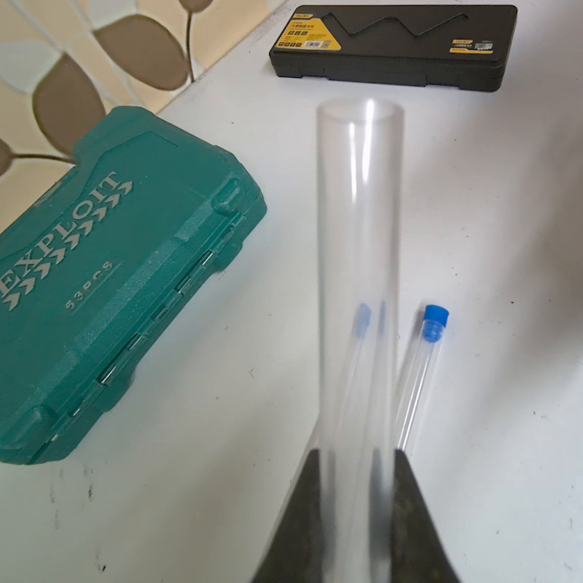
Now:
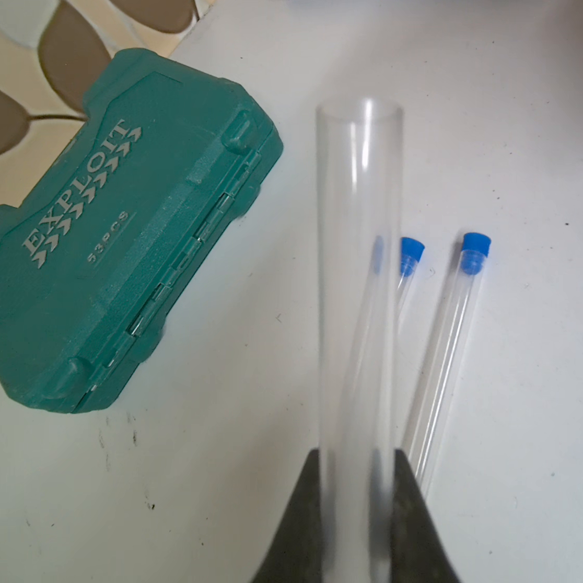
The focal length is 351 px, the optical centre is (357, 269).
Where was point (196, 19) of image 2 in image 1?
[190, 80]
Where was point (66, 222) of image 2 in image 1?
[44, 266]
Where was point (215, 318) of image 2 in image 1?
[187, 370]
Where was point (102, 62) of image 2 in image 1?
[97, 114]
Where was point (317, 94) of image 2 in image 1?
[301, 165]
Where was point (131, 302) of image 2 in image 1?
[105, 351]
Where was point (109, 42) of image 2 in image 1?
[106, 95]
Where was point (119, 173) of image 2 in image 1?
[106, 223]
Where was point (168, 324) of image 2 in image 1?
[137, 374]
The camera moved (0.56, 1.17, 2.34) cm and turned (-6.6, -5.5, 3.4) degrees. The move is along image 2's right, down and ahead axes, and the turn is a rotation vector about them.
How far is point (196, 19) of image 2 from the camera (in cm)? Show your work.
Same point in image 1: (190, 80)
Lens distortion: small, but non-square pixels can throw off triangulation
Estimated depth ≈ 41.4 cm
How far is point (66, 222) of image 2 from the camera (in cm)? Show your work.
Same point in image 1: (44, 266)
Lens distortion: small
Without the rotation = (44, 266) rotated by (6.6, 5.5, -3.4) degrees = (98, 243)
Disparity in x = 98 - 66 = 32 px
Pixels from centre = 98 - 357 = -259 px
Depth = (focal length × move right - pixels from centre × move ahead) / disparity = (351 × 0.56 - (-259) × 2.34) / 32 = (196.56 - (-606.06)) / 32 = 802.62 / 32 = 25.1 cm
